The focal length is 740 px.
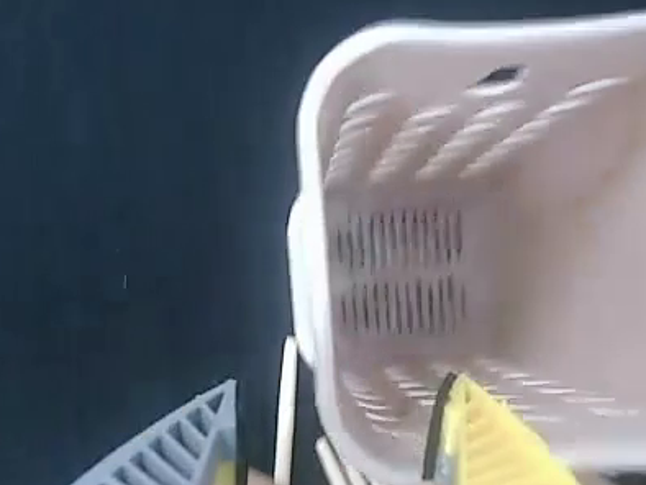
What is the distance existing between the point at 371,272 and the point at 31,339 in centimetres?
12.7

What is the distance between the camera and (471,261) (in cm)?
27.9

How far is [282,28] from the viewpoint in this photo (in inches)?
11.40

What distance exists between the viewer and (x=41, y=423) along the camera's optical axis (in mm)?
266

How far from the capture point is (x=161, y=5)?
11.35 inches

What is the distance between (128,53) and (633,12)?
19.3 cm

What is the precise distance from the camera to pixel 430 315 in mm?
278

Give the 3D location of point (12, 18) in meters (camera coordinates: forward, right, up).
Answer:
(0.286, -0.116, 0.083)

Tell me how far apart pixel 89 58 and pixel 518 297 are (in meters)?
0.18

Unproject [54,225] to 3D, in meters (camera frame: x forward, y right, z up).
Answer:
(0.278, -0.099, 0.006)

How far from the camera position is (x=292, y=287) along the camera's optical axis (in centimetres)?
27.5

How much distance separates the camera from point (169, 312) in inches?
10.74

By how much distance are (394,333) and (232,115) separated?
0.10 metres

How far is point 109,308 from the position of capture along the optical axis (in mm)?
272

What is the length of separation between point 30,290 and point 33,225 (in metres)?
0.02

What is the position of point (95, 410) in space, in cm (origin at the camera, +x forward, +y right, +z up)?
(26.8, -8.2, -6.1)

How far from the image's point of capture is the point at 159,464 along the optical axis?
10.6 cm

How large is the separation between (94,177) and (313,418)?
12.2cm
